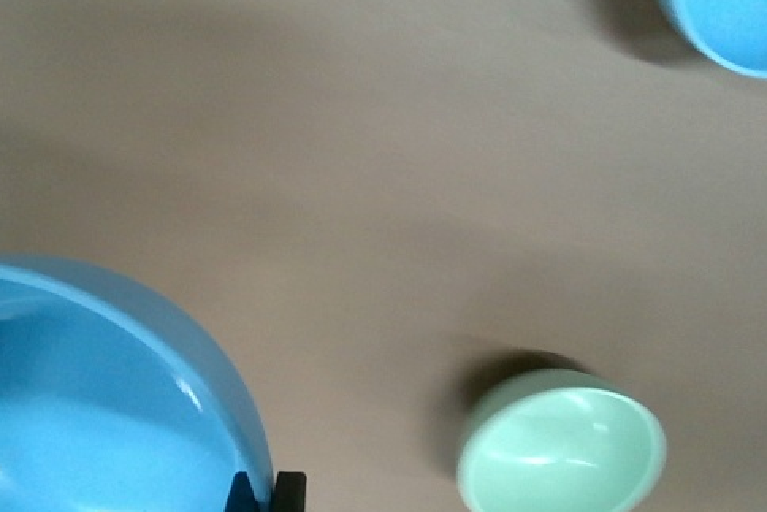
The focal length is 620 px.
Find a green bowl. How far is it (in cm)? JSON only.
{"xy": [563, 454], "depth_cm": 45.4}
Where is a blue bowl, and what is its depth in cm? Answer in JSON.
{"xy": [13, 419], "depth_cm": 19.1}
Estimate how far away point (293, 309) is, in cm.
41.6
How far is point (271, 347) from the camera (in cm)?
43.0
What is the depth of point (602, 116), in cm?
35.9
